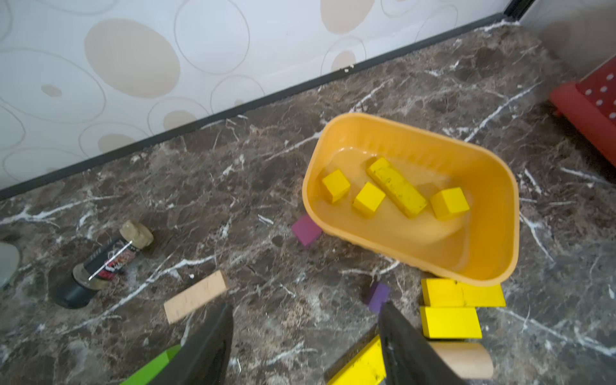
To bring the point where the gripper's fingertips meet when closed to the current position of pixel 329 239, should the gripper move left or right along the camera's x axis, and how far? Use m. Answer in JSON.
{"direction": "right", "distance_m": 0.033}

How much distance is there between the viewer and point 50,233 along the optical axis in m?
0.31

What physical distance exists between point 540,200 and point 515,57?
0.928 feet

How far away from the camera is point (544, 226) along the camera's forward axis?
304 mm

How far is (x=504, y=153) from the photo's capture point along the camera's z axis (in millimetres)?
347

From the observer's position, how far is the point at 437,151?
0.30 metres

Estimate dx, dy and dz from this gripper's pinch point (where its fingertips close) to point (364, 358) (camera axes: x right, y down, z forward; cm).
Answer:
(6.6, 12.5, 14.7)

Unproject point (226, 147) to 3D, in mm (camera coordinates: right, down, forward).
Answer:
(-133, -67, 361)

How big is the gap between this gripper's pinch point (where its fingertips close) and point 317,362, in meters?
0.21

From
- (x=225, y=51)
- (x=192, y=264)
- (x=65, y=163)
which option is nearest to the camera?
(x=192, y=264)

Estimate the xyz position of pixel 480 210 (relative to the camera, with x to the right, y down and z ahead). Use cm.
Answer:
(23.7, 2.6, 29.4)

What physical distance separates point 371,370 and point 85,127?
516mm

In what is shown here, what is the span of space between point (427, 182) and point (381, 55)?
0.935 feet

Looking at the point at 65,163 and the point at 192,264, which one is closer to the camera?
the point at 192,264

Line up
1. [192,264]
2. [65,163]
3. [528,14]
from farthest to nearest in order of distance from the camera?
[528,14]
[65,163]
[192,264]

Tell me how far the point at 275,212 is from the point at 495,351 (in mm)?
313

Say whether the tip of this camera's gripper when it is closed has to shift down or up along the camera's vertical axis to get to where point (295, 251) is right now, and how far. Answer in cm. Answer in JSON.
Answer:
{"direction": "down", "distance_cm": 2.8}

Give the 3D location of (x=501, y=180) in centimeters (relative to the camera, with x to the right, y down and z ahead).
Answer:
(24.5, -1.2, 26.9)

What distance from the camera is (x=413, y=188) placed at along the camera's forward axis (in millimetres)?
308

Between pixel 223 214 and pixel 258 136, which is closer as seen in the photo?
pixel 223 214

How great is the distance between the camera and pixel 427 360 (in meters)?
0.06

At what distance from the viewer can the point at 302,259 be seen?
0.970 feet

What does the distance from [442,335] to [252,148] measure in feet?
1.15

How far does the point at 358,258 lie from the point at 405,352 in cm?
22.9

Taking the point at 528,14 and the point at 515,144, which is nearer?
the point at 515,144

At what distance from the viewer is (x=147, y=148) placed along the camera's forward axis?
36.3 cm

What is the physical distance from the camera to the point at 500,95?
390 mm
